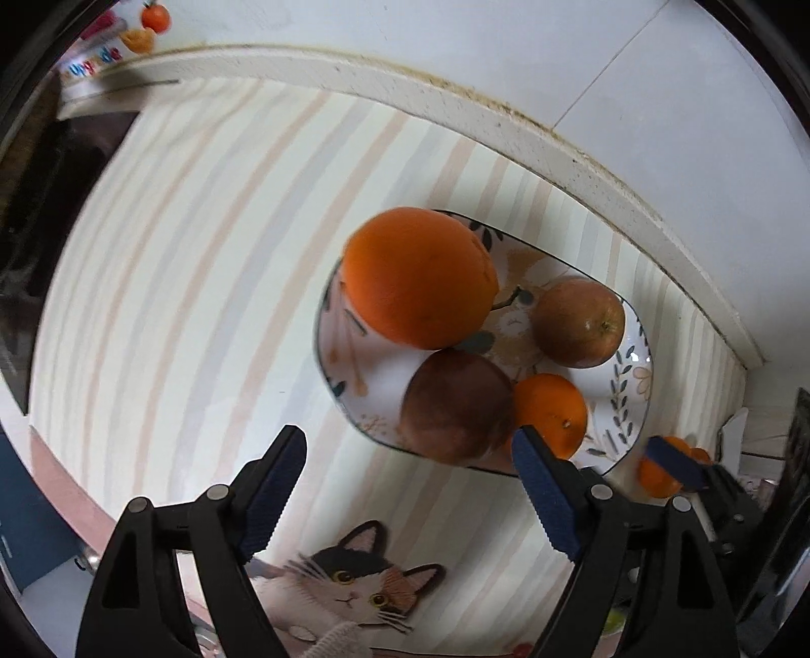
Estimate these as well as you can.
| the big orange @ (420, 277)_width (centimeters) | 7.5 |
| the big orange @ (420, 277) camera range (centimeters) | 13.0 |
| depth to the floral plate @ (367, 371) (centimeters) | 18.7 |
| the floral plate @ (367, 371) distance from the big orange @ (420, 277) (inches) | 3.1 |
